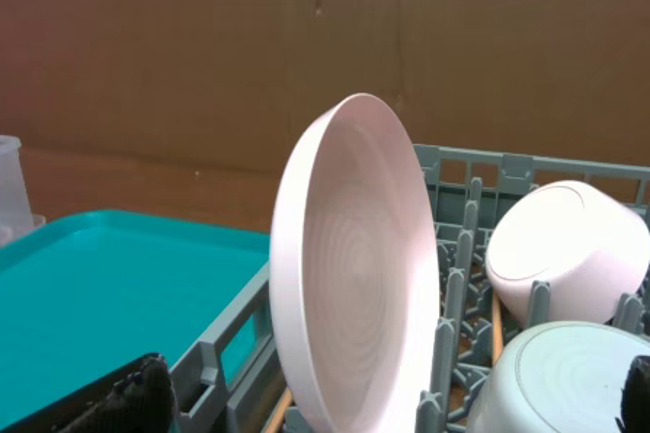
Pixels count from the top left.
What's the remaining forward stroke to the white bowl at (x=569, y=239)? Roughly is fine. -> Roughly 198 mm ahead of the tips.
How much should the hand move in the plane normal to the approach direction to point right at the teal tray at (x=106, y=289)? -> The alignment correction needed for the teal tray at (x=106, y=289) in the tool frame is 263 mm left and 172 mm down.
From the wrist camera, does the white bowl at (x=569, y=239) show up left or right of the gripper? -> Pretty sure it's right.
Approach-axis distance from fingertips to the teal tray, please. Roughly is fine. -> Something like 280 mm.
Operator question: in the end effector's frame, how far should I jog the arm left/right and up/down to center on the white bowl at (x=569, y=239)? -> It's 111 mm right and 74 mm down in the gripper's frame.
